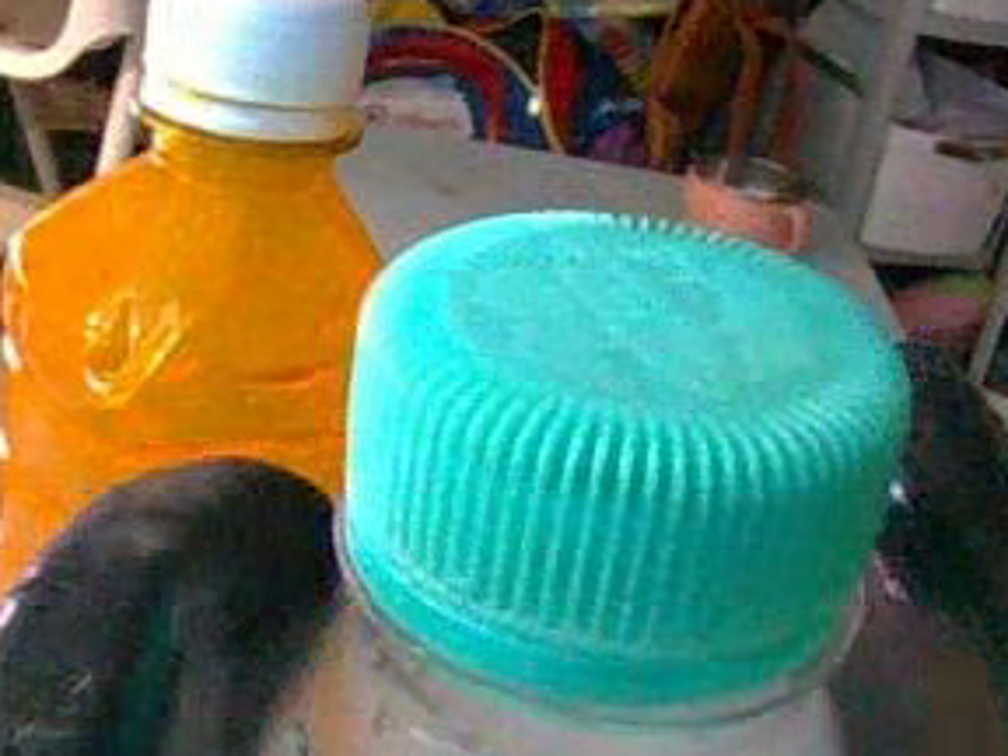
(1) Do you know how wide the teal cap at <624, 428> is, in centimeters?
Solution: Roughly 2.9 centimeters
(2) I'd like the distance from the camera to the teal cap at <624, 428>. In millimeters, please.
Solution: Roughly 68 millimeters
